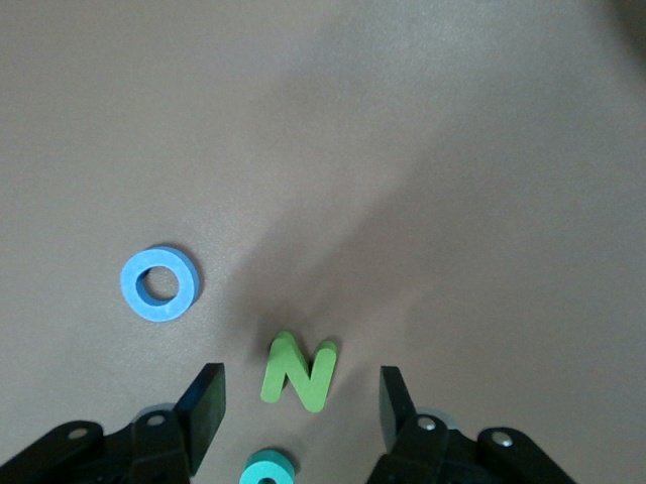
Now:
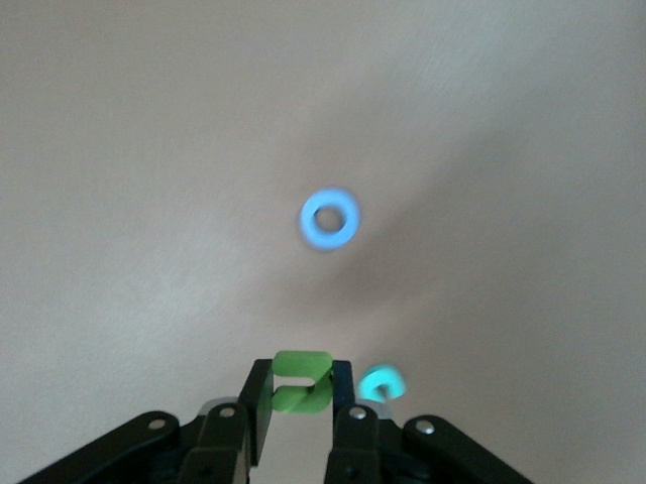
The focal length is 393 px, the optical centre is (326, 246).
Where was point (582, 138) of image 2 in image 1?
[448, 178]
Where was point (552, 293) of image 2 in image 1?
[436, 368]
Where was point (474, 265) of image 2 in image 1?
[334, 346]
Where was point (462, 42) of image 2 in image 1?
[275, 78]
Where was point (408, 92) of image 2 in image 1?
[217, 149]
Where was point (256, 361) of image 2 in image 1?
on the gripper
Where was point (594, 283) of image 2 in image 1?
[486, 351]
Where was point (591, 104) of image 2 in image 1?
[454, 133]
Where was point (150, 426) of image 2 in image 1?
on the gripper
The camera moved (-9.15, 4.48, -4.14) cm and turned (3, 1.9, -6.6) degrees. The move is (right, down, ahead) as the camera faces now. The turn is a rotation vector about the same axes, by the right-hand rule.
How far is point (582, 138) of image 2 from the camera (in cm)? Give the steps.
Match in image 1: (448, 178)
Lens distortion: small
With the camera's turn undone = (448, 178) rotated by (-3, -1.9, 6.6) degrees = (439, 213)
Disparity in x = 439 - 582 = -143 px
Pixels from centre = 439 - 326 = 113 px
Depth = (focal length * move right - pixels from centre * move ahead) / disparity = (393 * (-9.15) - 113 * (-4.14)) / (-143) = (-3595.95 - (-467.82)) / (-143) = -3128.13 / (-143) = 21.9 cm
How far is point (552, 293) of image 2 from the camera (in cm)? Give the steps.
Match in image 1: (436, 368)
Lens distortion: small
With the camera's turn undone = (436, 368) rotated by (-3, -1.9, 6.6) degrees = (408, 401)
Disparity in x = 408 - 552 = -144 px
Pixels from centre = 408 - 326 = 82 px
Depth = (focal length * move right - pixels from centre * move ahead) / disparity = (393 * (-9.15) - 82 * (-4.14)) / (-144) = (-3595.95 - (-339.48)) / (-144) = -3256.47 / (-144) = 22.6 cm
